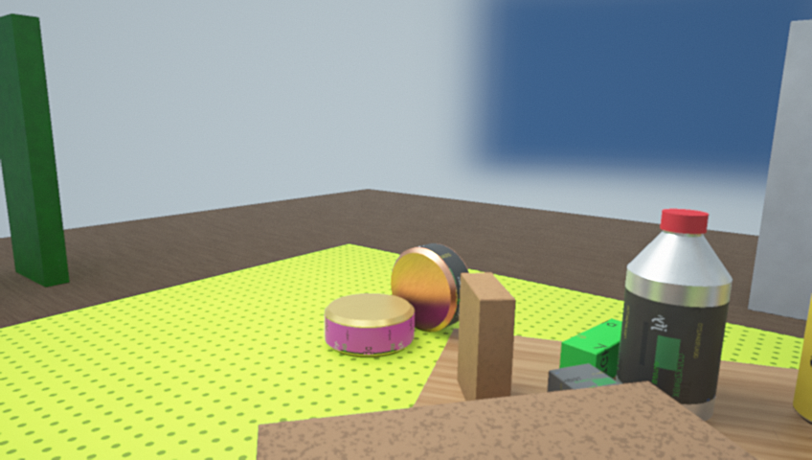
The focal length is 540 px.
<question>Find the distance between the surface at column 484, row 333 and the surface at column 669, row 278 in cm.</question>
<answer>About 13.2 cm</answer>
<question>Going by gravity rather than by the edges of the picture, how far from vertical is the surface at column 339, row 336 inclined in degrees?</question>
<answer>About 0 degrees</answer>
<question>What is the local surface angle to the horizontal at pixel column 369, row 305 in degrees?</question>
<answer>About 0 degrees</answer>
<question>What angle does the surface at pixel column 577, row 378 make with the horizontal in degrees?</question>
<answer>About 0 degrees</answer>
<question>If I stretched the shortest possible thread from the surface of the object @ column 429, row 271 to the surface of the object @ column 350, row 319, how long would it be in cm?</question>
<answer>About 0.5 cm</answer>
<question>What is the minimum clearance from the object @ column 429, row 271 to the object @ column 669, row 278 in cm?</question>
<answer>About 14.6 cm</answer>
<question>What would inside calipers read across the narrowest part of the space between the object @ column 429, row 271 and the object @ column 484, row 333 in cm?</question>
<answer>About 7.6 cm</answer>
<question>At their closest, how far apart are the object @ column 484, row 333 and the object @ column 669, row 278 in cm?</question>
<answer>About 9.3 cm</answer>
